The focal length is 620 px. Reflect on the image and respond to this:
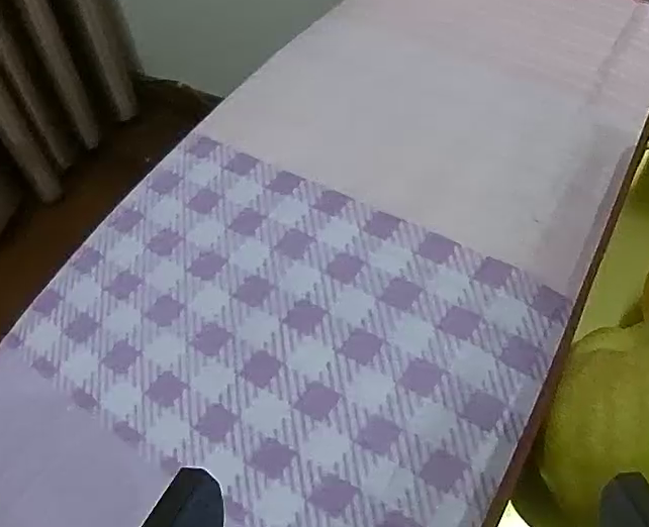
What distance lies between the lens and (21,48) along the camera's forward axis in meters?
0.882

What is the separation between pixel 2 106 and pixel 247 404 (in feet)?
2.847

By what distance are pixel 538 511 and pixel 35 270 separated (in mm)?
993

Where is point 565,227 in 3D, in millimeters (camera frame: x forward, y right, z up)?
(251, 102, 16)

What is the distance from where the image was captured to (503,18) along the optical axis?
13.64 inches

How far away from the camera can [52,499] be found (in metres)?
0.210

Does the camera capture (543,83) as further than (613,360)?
Yes

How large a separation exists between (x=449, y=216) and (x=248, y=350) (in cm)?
10.1

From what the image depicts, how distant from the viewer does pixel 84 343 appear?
0.247 metres

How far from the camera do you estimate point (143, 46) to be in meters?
1.044

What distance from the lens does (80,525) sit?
0.666 feet

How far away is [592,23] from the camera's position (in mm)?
339

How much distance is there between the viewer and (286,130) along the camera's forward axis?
1.000 feet

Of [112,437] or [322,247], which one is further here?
[322,247]

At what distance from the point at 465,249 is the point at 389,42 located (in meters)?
0.153

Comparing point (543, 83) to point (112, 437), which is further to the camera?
point (543, 83)

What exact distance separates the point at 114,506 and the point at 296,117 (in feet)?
0.659

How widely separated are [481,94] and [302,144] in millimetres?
95

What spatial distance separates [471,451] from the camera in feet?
0.662

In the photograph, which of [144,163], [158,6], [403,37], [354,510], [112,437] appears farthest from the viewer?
[144,163]

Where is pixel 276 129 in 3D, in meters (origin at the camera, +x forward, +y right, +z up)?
(0.306, -0.025, 0.067)

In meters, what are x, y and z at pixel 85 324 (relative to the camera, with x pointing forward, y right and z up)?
(0.253, -0.103, -0.024)

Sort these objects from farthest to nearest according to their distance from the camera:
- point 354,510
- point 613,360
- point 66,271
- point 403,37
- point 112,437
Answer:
point 403,37 → point 66,271 → point 112,437 → point 354,510 → point 613,360
